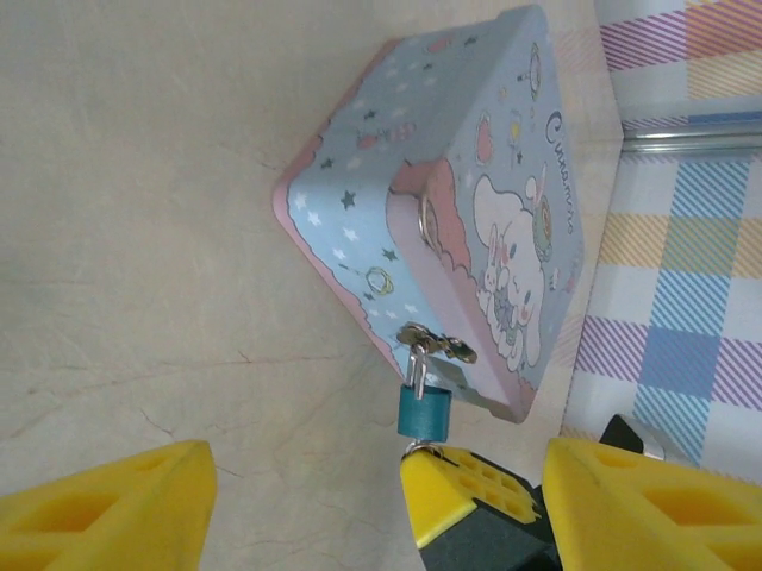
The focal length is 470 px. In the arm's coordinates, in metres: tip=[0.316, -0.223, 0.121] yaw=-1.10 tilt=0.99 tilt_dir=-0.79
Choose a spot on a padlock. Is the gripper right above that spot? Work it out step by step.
Padlock: pixel (424, 411)
Going straight down, the gripper lands at: (116, 362)
Offset right in the image ≈ 0.111 m
Offset up in the image ≈ -0.048 m
Image right, in the arm's axes = (cos(yaw), sin(yaw)) = (cos(-1.10), sin(-1.10)) = (0.454, -0.891)
Image up, in the arm's axes = (-sin(yaw), cos(yaw)) = (0.891, 0.454)
Move = offset right × image right + offset up × image up = 0.111 × (0.454, -0.891) + (-0.048) × (0.891, 0.454) = (0.008, -0.121) m
New position = tip + move = (0.316, -0.223) + (0.008, -0.121) = (0.324, -0.344) m
Distance to move = √(0.008² + (-0.121)²) = 0.121 m
Lined up (within 0.02 m)? 0.121 ≥ 0.02, so no
